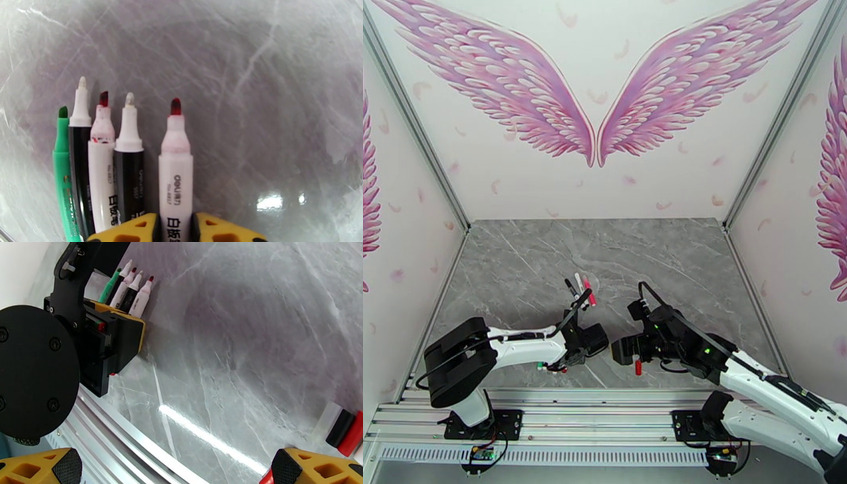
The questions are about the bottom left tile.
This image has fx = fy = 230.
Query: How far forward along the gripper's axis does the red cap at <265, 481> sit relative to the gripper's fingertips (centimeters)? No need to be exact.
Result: 4 centimeters
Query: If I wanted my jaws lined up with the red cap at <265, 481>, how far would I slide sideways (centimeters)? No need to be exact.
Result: right by 8 centimeters
